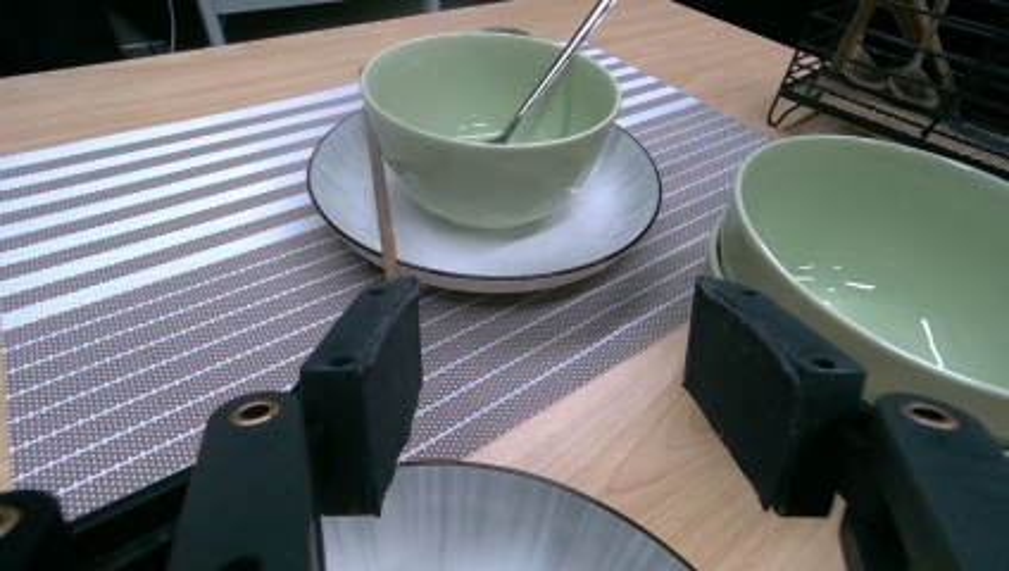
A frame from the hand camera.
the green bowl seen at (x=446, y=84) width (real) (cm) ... 9.8
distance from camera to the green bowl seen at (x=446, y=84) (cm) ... 28.5
